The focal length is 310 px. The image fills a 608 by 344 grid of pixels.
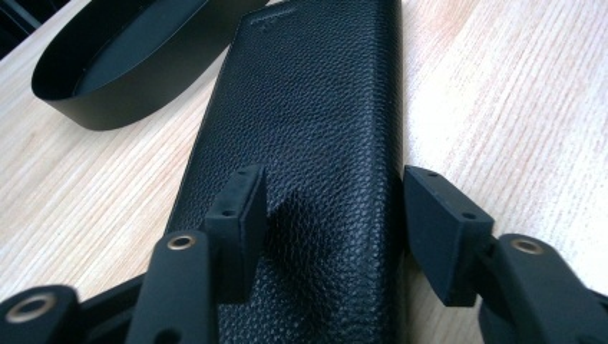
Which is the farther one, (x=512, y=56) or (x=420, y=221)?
(x=512, y=56)

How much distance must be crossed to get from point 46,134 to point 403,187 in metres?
0.281

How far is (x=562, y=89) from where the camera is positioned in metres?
0.115

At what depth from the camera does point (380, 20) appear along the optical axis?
0.138 metres

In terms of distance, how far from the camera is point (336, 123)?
0.359 feet

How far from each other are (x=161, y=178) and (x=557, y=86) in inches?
7.30

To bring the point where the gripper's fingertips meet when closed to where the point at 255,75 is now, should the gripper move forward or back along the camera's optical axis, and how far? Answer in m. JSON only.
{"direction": "forward", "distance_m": 0.043}

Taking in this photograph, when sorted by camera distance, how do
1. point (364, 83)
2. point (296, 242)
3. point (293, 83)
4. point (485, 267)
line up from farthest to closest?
1. point (293, 83)
2. point (364, 83)
3. point (296, 242)
4. point (485, 267)

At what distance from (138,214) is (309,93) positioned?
10.9 centimetres

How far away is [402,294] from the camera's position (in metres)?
0.081

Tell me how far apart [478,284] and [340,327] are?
0.033 m

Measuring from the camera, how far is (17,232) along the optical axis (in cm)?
19.0

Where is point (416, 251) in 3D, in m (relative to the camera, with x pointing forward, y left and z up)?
(0.084, -0.030, -0.021)

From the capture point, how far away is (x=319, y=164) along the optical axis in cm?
10.3

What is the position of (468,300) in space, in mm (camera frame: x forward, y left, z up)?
(70, -37, -29)

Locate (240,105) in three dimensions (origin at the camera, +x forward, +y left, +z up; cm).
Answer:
(14.6, 3.0, 3.1)

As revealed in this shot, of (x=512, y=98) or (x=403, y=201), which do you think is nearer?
(x=403, y=201)

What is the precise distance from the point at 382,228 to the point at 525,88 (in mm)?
89

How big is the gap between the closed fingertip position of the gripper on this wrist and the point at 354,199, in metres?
0.022

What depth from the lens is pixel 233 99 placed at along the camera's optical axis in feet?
0.499

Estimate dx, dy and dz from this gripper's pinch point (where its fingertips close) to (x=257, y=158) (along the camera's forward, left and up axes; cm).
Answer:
(0.5, 2.7, 1.3)

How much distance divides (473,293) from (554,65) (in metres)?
0.106

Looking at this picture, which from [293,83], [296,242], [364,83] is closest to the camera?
[296,242]

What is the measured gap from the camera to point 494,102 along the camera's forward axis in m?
0.123

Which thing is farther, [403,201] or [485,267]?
[403,201]

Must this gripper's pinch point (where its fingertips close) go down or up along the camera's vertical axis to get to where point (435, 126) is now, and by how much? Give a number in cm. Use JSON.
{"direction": "up", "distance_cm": 2.6}

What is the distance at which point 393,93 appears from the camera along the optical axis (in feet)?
0.370
